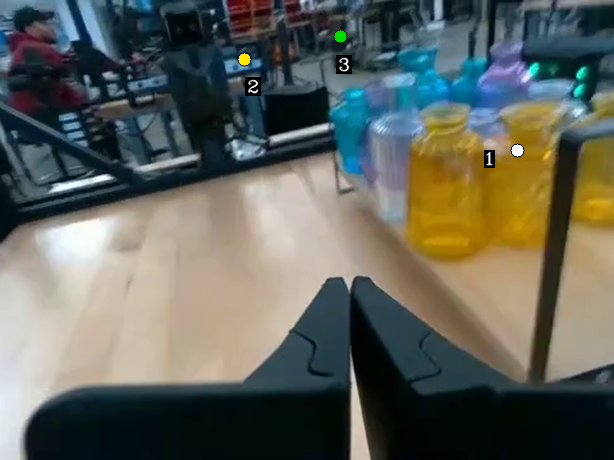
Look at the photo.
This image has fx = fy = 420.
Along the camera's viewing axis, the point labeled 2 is 56.0 cm out.
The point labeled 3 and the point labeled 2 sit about 413.8 cm from each other.
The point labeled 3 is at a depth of 427.4 cm.
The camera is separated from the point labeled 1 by 30.0 cm.
